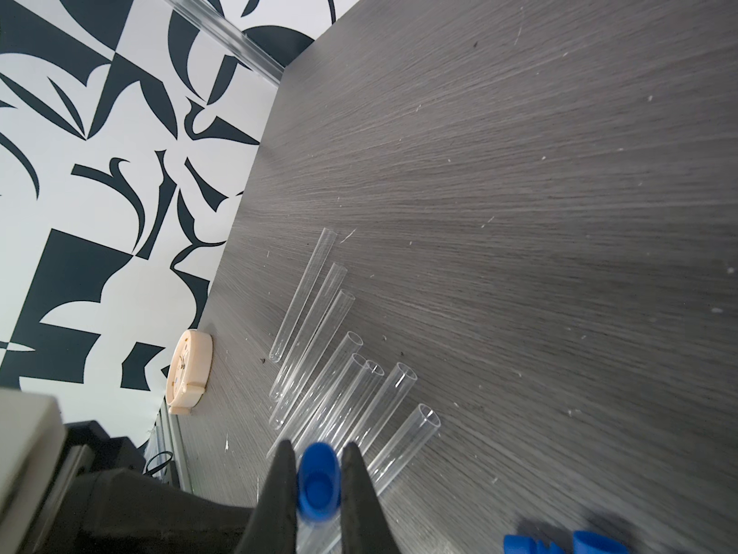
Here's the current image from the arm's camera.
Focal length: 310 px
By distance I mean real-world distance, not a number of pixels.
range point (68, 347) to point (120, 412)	17.1 cm.
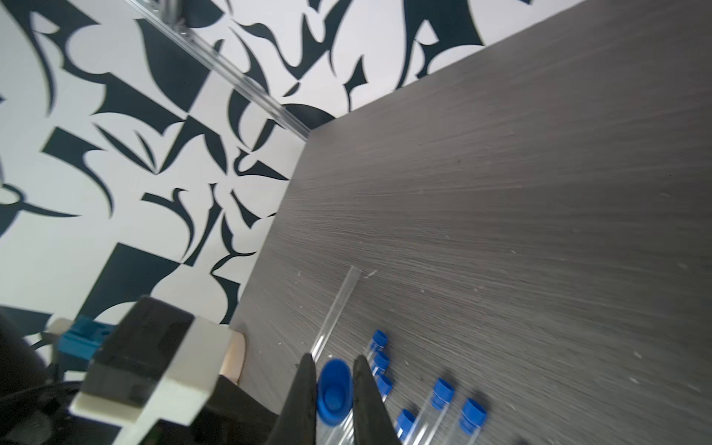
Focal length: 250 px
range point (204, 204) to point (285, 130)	31.3 cm.
